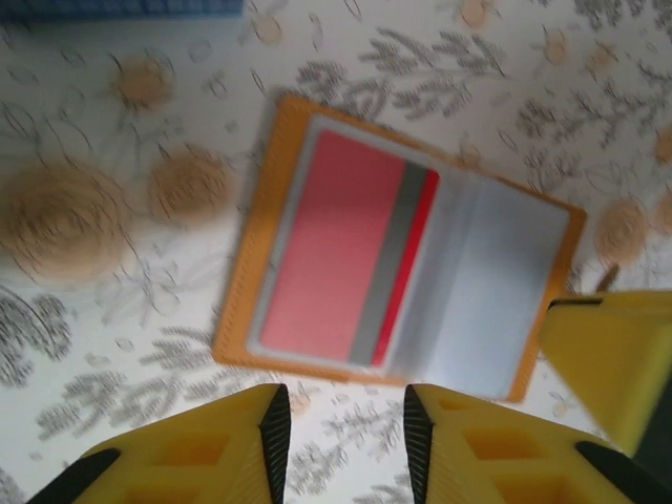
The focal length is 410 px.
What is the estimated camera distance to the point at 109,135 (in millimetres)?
137

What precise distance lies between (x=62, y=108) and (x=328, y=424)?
15.7 cm

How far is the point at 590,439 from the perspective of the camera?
0.210ft

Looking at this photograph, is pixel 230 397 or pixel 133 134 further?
pixel 133 134

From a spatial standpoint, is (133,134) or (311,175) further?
(311,175)

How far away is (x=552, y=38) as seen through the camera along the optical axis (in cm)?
18.9

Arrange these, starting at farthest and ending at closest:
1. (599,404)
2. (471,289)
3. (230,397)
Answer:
(471,289)
(599,404)
(230,397)

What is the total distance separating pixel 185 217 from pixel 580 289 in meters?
0.200

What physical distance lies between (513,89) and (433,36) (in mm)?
47

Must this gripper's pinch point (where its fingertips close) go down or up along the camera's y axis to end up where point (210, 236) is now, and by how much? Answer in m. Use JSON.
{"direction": "up", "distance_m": 0.040}

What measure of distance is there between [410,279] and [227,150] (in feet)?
0.291

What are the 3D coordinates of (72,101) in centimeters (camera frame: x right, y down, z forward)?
(-8.7, -4.9, 13.2)

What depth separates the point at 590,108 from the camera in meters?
0.202

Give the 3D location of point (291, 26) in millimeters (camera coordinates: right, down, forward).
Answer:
(-18, -84, 151)

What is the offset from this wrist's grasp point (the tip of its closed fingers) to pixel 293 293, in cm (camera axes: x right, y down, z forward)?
(-2.0, -1.8, 6.8)

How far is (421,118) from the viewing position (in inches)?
6.82

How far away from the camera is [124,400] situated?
0.496ft

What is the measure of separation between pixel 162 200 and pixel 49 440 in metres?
0.095

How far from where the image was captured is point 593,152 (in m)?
0.207

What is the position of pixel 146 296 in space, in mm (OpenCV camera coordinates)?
(-70, 16, 148)

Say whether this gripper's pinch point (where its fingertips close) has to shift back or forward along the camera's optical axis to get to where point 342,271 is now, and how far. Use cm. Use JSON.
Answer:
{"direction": "forward", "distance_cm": 7.0}

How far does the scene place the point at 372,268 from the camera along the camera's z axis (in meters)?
0.167

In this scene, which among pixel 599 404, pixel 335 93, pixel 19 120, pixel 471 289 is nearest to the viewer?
pixel 599 404

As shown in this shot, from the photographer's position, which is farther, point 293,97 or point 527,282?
point 527,282

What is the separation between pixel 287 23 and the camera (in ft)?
0.493

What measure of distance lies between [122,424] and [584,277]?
22.8 cm

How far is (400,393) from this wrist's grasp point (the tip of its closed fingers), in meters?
0.104
